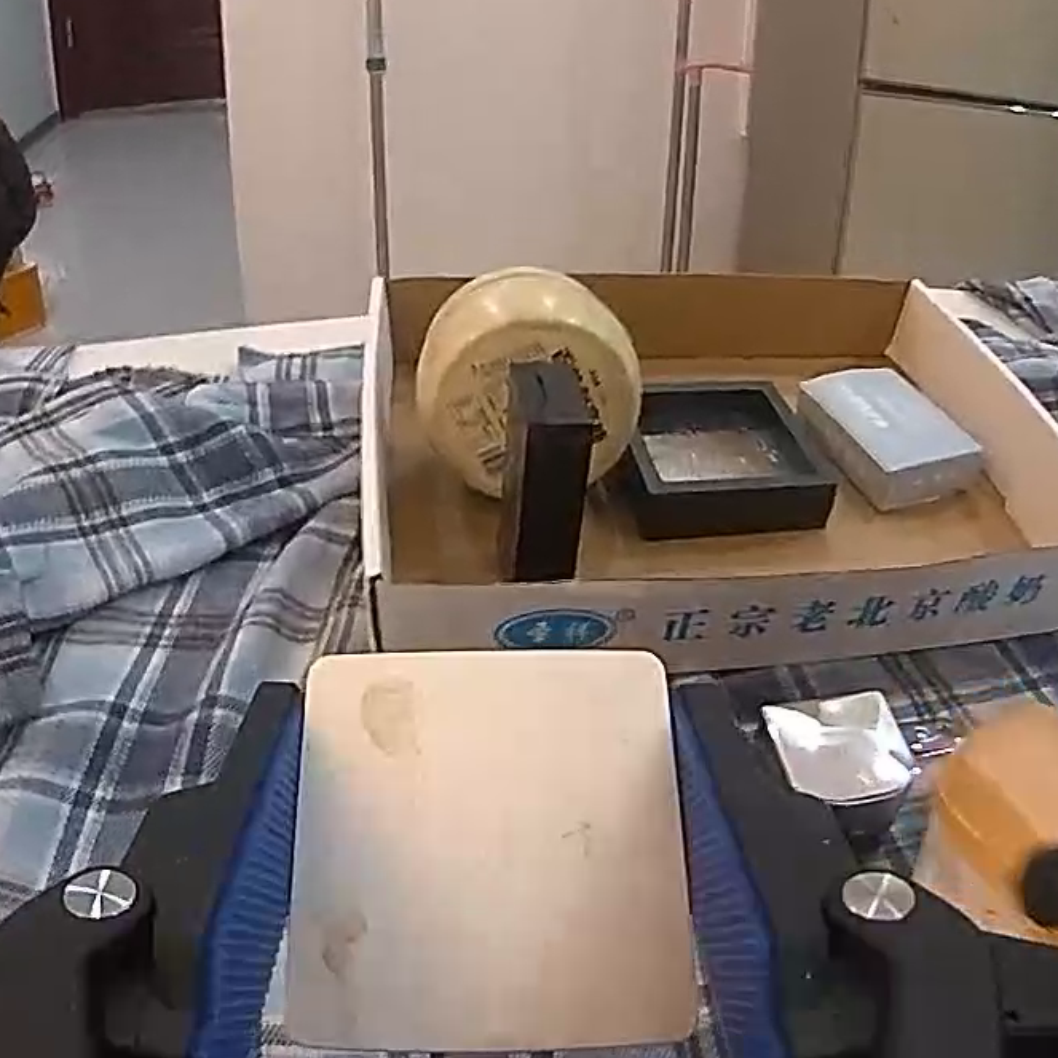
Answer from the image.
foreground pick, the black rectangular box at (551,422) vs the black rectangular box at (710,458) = black rectangular box at (551,422)
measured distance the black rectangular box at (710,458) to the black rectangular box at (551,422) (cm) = 11
